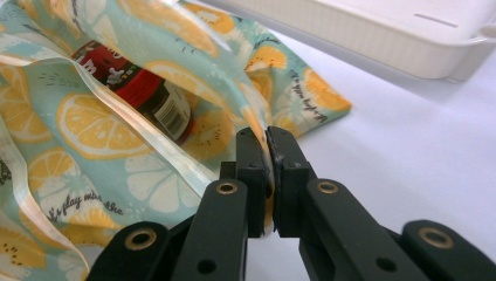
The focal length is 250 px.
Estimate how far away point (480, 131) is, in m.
0.166
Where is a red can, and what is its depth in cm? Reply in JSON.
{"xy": [126, 73], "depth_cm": 14.8}
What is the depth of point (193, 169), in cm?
10.6
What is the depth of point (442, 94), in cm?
18.6
